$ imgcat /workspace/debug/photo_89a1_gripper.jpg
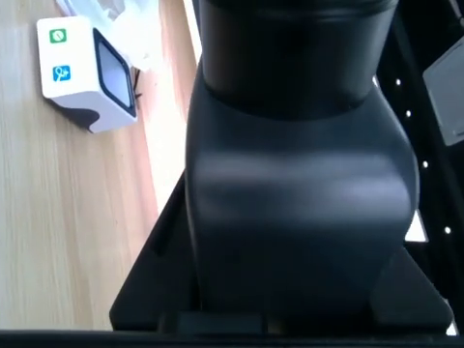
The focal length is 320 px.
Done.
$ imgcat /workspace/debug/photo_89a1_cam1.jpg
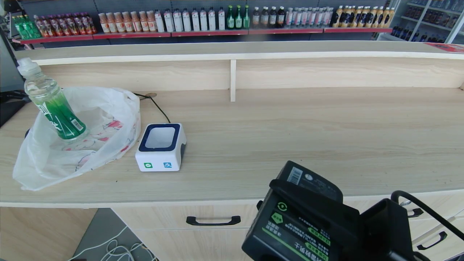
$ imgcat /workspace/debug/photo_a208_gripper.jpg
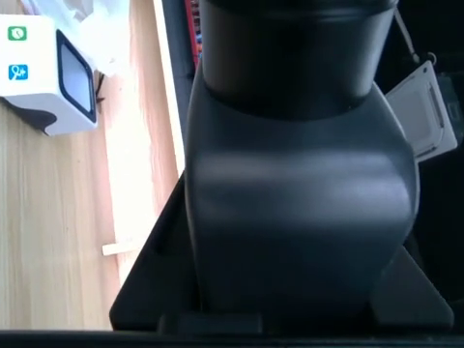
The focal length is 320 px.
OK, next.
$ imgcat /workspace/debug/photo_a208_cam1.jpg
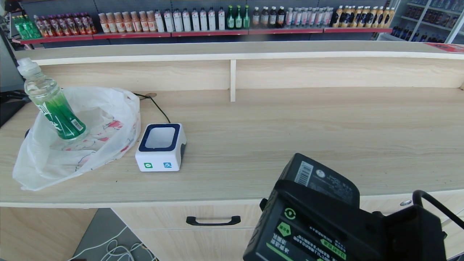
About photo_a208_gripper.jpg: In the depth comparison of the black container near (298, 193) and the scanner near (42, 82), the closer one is the black container.
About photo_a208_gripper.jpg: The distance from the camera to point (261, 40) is 4.9 cm.
